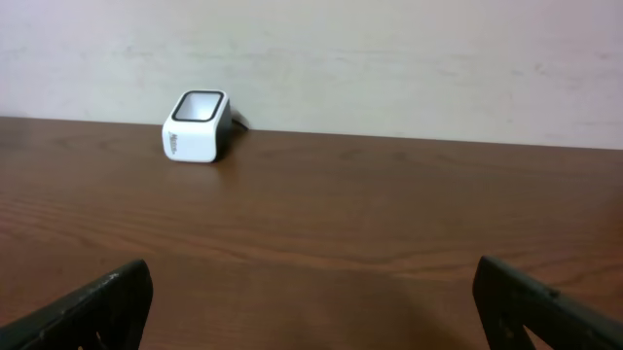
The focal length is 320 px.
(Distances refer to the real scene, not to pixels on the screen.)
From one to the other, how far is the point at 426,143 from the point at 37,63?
76.1 cm

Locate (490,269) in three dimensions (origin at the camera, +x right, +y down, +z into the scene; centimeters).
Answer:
(5.1, 2.7, 8.8)

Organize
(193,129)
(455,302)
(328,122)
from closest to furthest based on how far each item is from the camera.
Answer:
1. (455,302)
2. (193,129)
3. (328,122)

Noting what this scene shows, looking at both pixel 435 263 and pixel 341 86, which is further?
pixel 341 86

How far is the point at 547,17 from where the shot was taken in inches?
18.25

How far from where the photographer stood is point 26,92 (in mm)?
650

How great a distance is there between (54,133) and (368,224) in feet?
2.058

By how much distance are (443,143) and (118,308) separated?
56.3 centimetres

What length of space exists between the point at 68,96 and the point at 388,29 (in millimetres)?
640

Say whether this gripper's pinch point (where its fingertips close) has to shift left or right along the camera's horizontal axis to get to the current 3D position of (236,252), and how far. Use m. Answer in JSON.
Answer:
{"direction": "left", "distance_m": 0.076}

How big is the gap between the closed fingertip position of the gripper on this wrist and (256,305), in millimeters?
204

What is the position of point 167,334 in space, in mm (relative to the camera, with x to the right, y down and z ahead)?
(-114, 131, 253)

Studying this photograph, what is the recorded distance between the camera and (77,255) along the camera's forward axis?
330 millimetres

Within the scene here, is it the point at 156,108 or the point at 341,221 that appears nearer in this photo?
the point at 341,221

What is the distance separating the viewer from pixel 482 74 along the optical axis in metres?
0.512

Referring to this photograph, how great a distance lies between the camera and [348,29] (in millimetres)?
508

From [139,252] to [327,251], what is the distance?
199 mm

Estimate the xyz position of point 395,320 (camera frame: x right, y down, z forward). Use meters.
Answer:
(0.073, 0.123, 0.262)

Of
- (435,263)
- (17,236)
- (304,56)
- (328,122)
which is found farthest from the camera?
(328,122)

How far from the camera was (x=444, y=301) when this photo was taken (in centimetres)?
27.7

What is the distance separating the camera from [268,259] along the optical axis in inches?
12.76

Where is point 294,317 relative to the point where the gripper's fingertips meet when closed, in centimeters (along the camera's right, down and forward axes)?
(-1.2, 8.7, 17.2)

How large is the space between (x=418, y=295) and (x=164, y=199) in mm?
325

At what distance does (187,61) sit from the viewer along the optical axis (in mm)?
571

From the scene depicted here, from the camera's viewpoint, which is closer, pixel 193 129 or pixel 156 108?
pixel 193 129

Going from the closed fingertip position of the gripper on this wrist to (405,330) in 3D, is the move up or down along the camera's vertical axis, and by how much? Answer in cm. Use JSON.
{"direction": "down", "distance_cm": 9.2}

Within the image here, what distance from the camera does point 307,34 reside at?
1.708 ft
